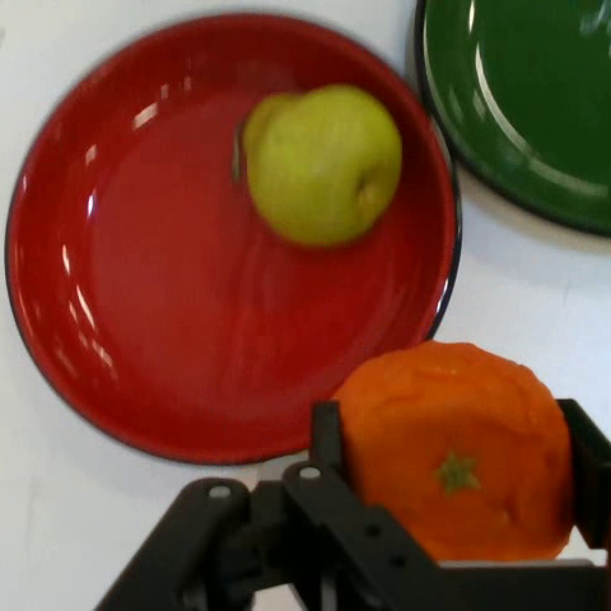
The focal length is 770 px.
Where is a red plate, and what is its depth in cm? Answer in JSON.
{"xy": [150, 320], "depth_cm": 43.7}
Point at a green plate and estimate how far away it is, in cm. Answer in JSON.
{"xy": [532, 126], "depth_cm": 40.7}
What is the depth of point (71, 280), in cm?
44.0
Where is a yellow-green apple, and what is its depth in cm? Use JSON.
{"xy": [322, 163], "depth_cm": 36.1}
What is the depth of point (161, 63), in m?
0.436
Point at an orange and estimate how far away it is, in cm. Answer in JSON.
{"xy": [455, 452], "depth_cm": 15.3}
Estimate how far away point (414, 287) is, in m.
0.403
